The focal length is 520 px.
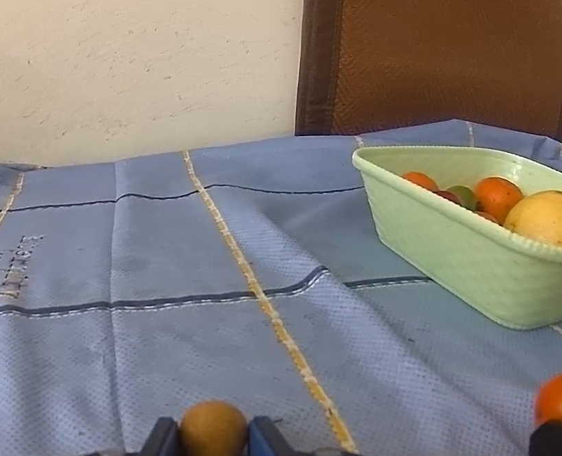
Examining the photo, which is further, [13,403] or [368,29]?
[368,29]

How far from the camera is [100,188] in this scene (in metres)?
0.424

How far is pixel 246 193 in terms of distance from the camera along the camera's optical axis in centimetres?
40.1

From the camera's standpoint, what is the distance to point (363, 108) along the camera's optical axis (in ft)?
1.715

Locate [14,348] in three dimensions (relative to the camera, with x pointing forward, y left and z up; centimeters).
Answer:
(20.0, 11.7, -5.0)

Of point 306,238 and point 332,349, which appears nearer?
point 332,349

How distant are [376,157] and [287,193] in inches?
3.68

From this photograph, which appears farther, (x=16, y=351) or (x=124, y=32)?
(x=124, y=32)

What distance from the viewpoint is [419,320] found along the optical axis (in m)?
0.250

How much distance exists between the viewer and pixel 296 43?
493 mm

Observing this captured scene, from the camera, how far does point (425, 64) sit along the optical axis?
1.709 feet

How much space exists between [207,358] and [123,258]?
10.9 cm

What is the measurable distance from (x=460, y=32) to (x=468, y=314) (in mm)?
378

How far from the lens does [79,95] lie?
0.452 meters

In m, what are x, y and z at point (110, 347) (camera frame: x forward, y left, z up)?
(0.211, 0.074, -0.051)

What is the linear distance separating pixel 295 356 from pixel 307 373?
12 millimetres

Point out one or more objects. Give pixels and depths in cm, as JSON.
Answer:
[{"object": "cloth", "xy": [70, 320], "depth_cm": 22.6}, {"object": "small brown fruit", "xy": [212, 435], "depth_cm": 14.2}]

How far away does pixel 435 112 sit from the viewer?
549mm
